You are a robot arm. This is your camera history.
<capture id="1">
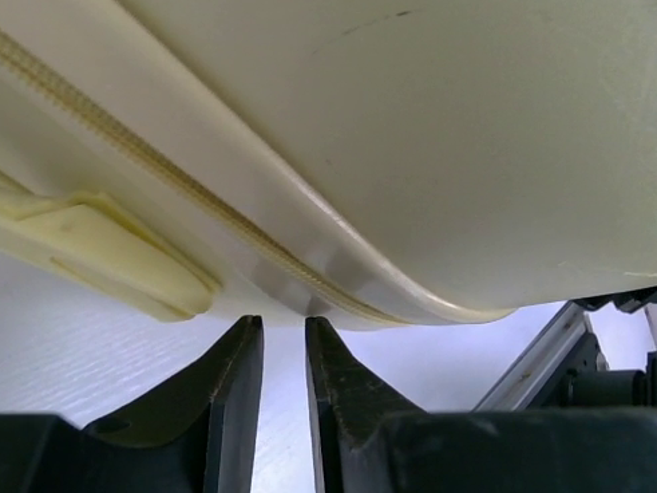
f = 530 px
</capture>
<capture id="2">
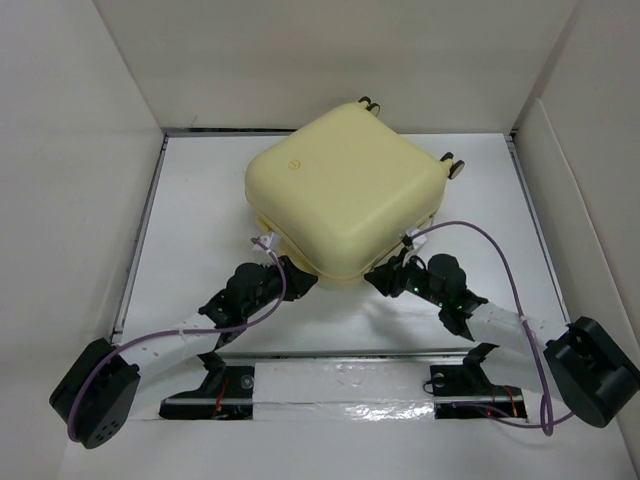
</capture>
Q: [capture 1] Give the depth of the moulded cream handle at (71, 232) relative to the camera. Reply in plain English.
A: Maybe 0.130 m.
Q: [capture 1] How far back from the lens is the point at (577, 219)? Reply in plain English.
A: It's roughly 0.112 m from the lens.
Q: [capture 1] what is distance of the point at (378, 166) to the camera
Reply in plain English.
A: 0.105 m or so.
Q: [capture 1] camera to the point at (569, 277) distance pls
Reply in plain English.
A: It's 0.129 m away.
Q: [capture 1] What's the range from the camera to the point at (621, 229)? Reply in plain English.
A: Approximately 0.113 m.
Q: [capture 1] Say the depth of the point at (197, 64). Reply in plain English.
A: That's 0.093 m.
